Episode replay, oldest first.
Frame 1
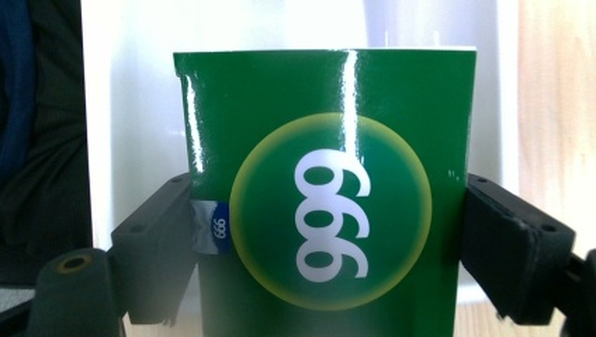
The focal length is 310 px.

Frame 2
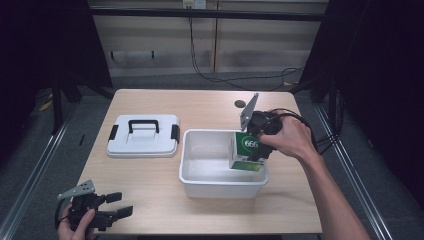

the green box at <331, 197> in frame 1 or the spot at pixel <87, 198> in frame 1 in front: The green box at <331, 197> in frame 1
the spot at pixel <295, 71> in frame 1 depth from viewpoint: 7.4 cm
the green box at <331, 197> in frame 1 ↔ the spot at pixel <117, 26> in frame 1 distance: 28.3 cm
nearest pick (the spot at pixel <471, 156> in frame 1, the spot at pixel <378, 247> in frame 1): The spot at pixel <378, 247> in frame 1
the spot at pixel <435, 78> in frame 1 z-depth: 7.4 cm
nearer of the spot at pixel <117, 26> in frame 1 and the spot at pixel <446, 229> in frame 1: The spot at pixel <446, 229> in frame 1
